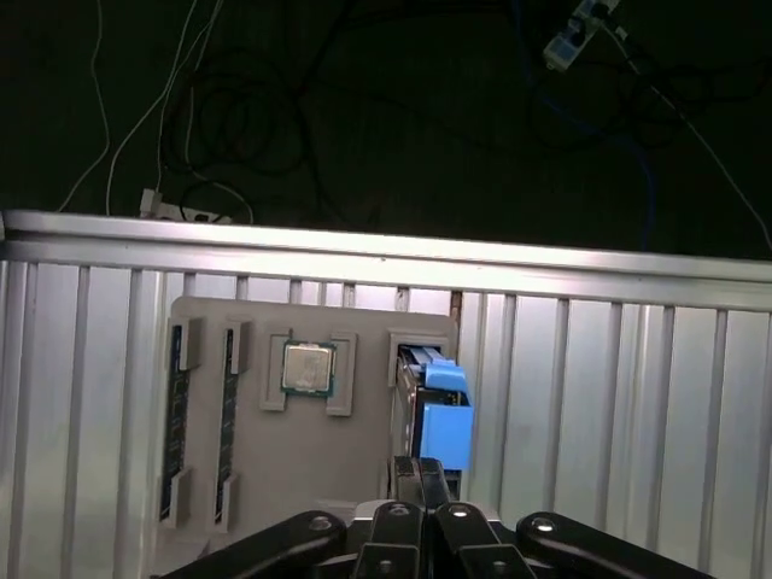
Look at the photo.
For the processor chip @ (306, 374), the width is 34mm.
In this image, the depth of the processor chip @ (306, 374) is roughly 335mm.
